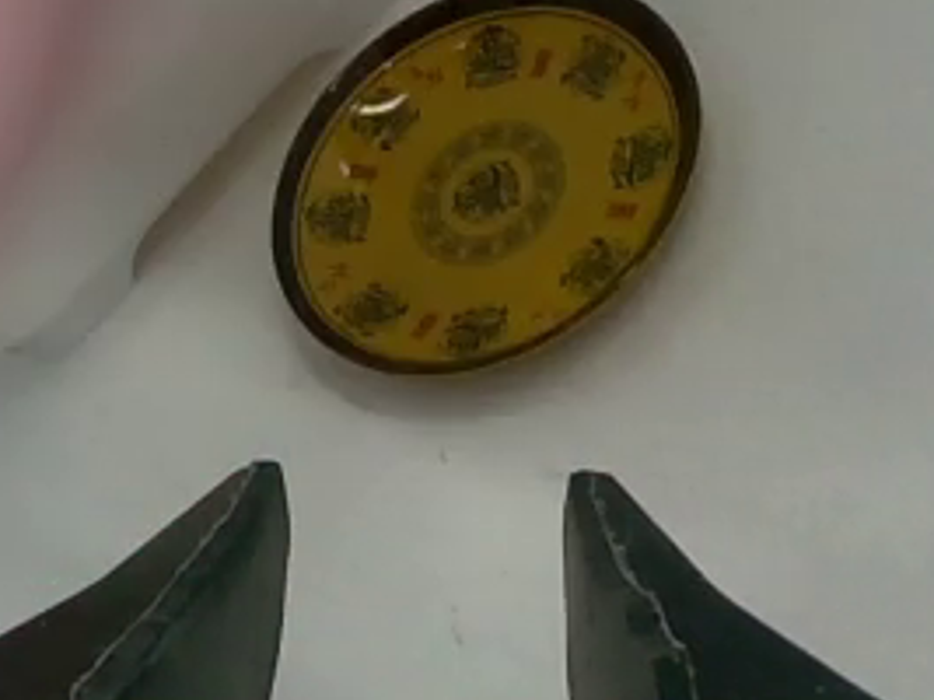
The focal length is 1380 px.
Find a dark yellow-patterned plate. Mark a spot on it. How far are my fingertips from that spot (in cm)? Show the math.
Where the fingertips would meet: pixel (422, 506), depth ≈ 14.9 cm
Dark yellow-patterned plate: pixel (491, 173), depth ≈ 45.7 cm
Forward = object depth − fingertip depth = 45.7 − 14.9 = 30.8 cm
Right of the fingertips ≈ 1.0 cm
Down from the fingertips ≈ -7.6 cm
Straight-line distance = √(forward² + right² + down²) = √(30.8² + 1.0² + (-7.6)²) = 31.7 cm
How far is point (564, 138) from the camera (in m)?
0.450
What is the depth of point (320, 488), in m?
0.434
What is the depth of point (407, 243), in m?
0.460
